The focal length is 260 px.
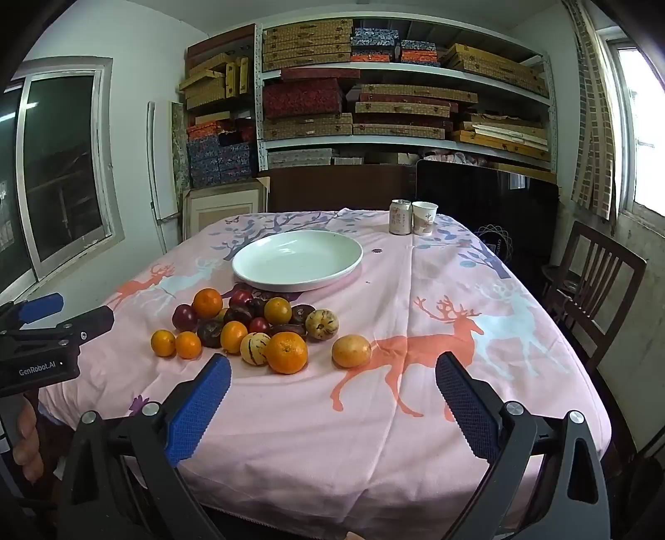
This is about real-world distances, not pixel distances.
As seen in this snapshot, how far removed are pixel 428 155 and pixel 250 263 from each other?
4.397 ft

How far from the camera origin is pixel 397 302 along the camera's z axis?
39.3cm

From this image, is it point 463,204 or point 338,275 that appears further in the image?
point 463,204

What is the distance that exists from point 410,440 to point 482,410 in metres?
0.151

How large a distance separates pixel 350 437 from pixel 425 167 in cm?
134.8

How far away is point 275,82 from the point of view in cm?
119.1

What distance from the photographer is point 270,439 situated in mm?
186

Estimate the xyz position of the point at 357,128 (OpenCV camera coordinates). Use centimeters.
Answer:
(13.1, -86.8, 125.1)

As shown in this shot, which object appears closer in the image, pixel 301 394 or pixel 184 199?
pixel 301 394

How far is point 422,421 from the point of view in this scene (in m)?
0.200

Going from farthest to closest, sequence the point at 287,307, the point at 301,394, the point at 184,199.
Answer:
the point at 184,199 → the point at 287,307 → the point at 301,394

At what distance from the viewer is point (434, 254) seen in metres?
0.544

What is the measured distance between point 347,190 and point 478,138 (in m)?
0.847

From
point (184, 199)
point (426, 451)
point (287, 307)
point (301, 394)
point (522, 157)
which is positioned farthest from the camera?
point (184, 199)

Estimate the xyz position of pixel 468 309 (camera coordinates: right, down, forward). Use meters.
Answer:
(0.210, 0.041, 0.362)

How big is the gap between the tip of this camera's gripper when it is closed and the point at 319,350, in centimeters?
18.3

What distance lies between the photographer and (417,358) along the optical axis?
11.05 inches

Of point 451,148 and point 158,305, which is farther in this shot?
point 451,148

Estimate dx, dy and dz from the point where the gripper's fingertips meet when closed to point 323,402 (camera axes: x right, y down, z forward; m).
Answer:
(-0.012, 0.079, 0.101)

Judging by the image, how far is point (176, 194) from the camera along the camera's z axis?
57.98 inches

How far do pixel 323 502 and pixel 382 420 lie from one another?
0.094 metres

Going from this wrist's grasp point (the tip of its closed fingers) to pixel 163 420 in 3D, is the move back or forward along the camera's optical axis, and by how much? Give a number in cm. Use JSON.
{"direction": "back", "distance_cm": 7.0}

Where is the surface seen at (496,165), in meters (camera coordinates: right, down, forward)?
(0.955, -0.690, 1.170)

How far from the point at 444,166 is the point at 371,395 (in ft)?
4.330

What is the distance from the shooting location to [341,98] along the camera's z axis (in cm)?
117.0

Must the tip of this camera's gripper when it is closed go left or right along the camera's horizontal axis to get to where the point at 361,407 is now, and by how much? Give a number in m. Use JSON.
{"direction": "right", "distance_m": 0.025}

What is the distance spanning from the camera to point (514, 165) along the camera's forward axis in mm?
1175
